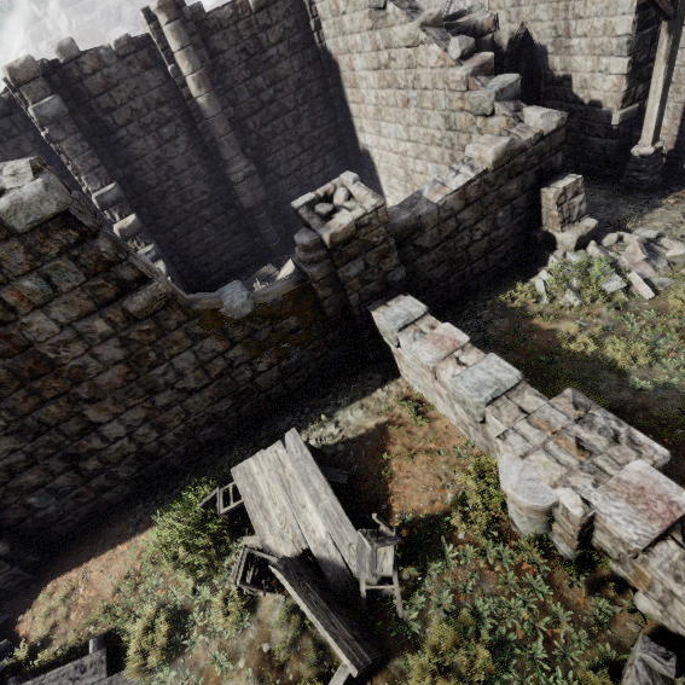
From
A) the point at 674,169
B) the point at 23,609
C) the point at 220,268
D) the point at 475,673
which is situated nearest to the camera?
the point at 475,673

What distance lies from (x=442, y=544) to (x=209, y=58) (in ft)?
49.4

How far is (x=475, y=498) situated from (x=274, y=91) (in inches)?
578

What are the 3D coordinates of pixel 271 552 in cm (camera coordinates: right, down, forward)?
(-114, 338, 604)

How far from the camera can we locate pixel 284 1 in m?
13.0

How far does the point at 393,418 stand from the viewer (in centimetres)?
770

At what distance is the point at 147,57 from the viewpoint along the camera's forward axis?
12219mm

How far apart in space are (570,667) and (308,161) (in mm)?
16346

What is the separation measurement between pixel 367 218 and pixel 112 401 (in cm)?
580

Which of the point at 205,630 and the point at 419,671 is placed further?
the point at 205,630

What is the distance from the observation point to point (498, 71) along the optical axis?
14.7 meters

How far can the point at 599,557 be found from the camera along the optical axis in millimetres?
4509

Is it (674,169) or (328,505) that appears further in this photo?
(674,169)

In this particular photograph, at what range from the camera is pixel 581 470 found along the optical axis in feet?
14.4

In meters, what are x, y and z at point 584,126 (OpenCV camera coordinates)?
(7.48, -6.66, 12.35)

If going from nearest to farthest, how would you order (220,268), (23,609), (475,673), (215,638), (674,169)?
(475,673)
(215,638)
(23,609)
(674,169)
(220,268)

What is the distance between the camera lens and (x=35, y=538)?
25.4 ft

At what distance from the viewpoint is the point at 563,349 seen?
24.3ft

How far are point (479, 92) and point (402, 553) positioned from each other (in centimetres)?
967

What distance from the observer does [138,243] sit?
12.8 metres

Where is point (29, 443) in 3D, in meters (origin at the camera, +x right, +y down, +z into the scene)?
(-5.58, 1.82, 6.77)

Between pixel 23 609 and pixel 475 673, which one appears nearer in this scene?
pixel 475 673

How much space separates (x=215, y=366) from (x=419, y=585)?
17.2ft
